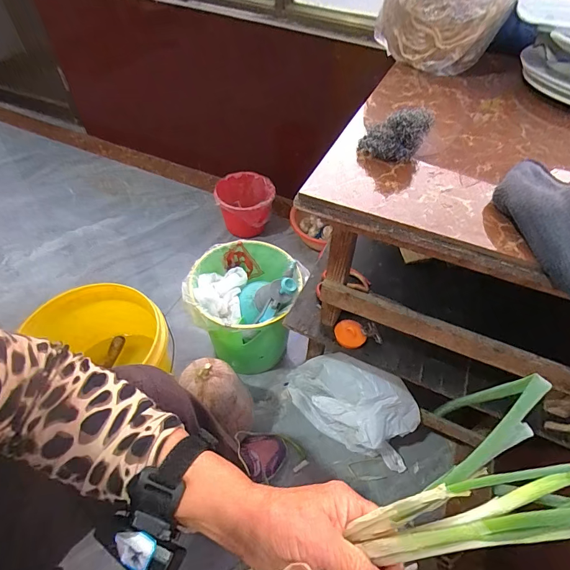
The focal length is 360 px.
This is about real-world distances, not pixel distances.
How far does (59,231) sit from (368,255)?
1072 mm

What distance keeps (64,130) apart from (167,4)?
0.904 meters

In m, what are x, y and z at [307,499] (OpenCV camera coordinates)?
(0.017, 0.156, 0.261)

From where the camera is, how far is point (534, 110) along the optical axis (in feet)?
1.874

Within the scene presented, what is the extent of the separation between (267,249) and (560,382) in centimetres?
58.4

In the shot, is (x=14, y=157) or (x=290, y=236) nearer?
(x=290, y=236)

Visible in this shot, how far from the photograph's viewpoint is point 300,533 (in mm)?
242

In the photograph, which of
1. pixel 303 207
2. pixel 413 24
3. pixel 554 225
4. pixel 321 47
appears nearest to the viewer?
pixel 554 225

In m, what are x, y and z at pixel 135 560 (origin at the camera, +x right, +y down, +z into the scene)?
(-0.114, 0.210, 0.273)

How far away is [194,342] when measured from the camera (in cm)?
93.1

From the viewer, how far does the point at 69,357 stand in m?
0.313

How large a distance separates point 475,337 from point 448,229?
203 mm

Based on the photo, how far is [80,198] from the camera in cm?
134.7

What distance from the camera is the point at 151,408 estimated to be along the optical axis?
30.6 centimetres

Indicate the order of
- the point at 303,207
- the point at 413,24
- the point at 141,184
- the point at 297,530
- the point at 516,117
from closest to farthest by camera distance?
the point at 297,530
the point at 303,207
the point at 516,117
the point at 413,24
the point at 141,184

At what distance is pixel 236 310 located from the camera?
81.1 cm

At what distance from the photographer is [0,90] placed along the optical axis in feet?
5.643

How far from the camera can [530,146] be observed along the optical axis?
0.495 metres

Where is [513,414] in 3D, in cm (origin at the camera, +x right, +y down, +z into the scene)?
(16.2, 9.2, 25.5)

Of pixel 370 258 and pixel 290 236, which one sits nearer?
pixel 370 258

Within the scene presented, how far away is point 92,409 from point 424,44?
789mm

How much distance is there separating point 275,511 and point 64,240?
1231mm

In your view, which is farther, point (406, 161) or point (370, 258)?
point (370, 258)
